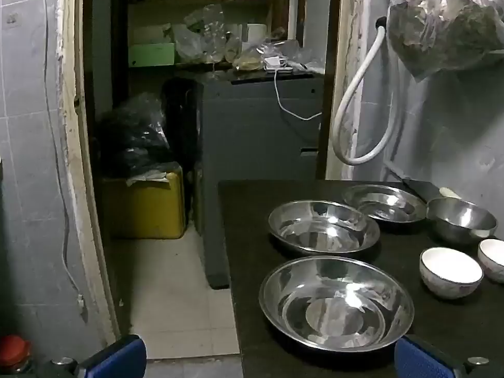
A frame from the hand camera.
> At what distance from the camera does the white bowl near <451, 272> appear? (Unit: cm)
46.5cm.
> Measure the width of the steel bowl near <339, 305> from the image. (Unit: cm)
16.5cm.
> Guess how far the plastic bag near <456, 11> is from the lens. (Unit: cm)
48.5cm.
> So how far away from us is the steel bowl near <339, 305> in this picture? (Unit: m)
0.424m.
